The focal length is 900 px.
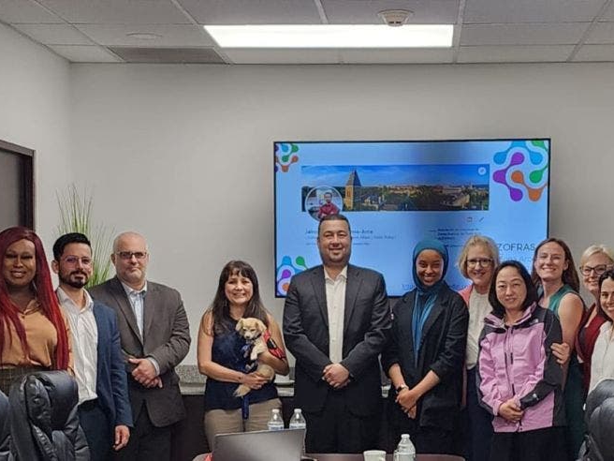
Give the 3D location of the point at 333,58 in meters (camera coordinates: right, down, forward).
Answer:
(0.17, -1.11, 5.83)

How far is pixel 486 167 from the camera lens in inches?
225

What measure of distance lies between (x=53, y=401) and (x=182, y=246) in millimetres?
2851

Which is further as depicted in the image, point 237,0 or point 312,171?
point 312,171

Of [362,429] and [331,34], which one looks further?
[331,34]

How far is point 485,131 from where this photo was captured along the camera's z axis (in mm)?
5926

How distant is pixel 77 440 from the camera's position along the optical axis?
3.47 meters

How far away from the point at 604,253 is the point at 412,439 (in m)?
1.38

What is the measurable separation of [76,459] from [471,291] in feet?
7.32

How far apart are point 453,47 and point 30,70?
2.54 m

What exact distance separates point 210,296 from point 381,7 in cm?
237

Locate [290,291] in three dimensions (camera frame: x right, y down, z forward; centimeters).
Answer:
(-8, 32, 466)

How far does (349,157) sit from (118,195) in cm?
159

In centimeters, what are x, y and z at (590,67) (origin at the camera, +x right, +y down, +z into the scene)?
(186, -107, 586)

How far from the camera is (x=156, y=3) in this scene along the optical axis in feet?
15.1

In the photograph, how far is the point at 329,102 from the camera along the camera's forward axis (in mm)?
6024

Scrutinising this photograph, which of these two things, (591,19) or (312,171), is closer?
(591,19)

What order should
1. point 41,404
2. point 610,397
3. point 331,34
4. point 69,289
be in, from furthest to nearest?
point 331,34 > point 69,289 > point 41,404 > point 610,397

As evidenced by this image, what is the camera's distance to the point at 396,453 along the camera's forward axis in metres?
3.50

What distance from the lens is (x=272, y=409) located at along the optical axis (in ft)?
14.5

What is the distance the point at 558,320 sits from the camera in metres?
4.28

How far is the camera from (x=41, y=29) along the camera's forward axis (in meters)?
5.18

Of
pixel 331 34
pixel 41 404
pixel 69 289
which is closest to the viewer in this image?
pixel 41 404
